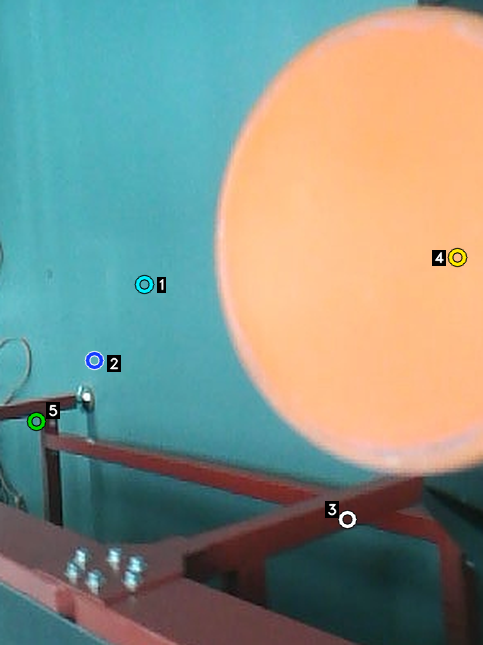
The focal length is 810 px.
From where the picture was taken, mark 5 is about 2.6m away.
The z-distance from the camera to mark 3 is 1.1m.
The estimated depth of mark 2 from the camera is 2.3m.
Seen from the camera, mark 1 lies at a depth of 2.0m.
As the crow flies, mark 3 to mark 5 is 1.7m.
